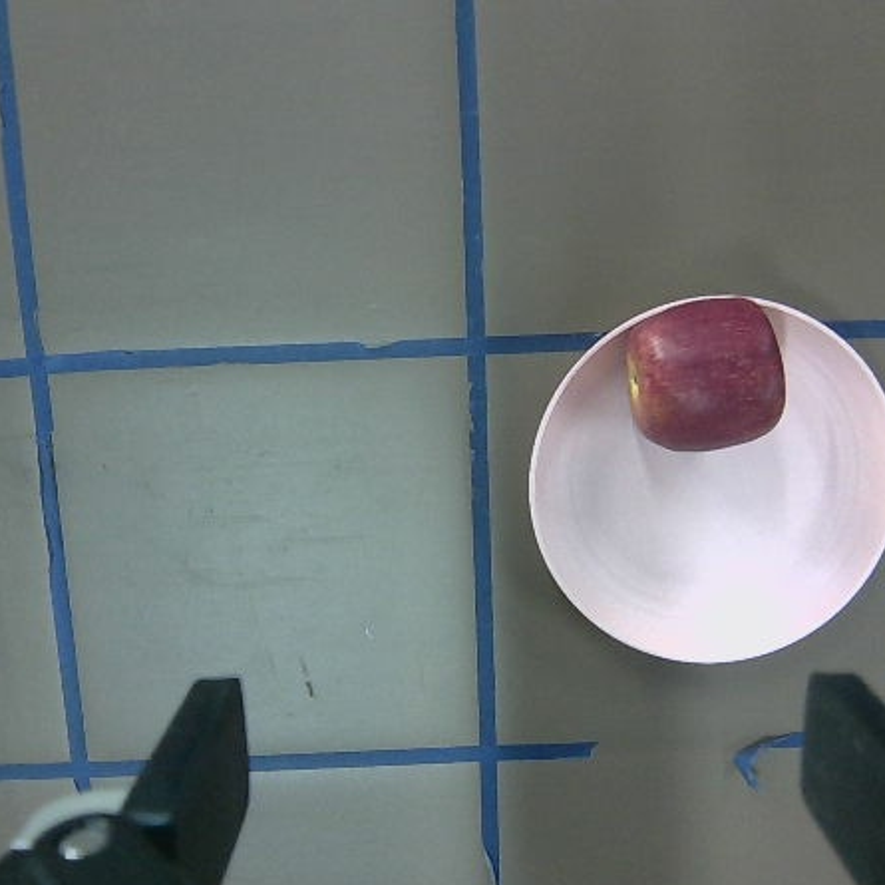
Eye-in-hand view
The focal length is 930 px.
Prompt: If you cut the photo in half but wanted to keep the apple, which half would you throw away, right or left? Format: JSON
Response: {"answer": "left"}

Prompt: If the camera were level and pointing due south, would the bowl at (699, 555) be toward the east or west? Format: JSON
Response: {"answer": "west"}

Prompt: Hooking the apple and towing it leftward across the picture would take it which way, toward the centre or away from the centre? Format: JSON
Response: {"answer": "toward the centre"}

